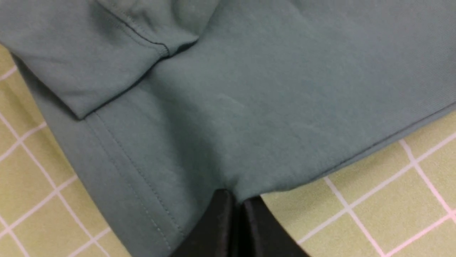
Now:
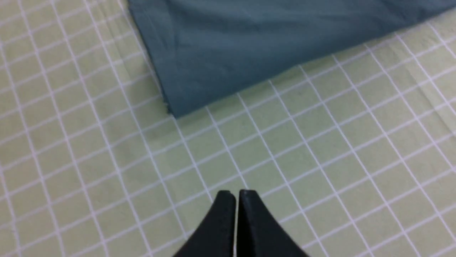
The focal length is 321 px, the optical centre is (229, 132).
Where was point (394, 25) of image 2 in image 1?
out of view
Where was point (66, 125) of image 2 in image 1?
out of view
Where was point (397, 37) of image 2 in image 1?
out of view
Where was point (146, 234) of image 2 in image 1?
out of view
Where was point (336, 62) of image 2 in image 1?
out of view
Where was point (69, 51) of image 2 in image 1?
out of view
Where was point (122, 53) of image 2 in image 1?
out of view
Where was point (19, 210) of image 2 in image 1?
out of view
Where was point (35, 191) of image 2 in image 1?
out of view
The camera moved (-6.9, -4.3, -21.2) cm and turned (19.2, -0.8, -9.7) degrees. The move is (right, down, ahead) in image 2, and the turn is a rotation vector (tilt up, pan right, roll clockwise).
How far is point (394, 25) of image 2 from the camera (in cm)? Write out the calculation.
In image 1: out of view, so can't triangulate
Estimated depth ≈ 44.4 cm
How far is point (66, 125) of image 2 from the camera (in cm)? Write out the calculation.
In image 1: out of view, so can't triangulate
Estimated depth ≈ 45.2 cm
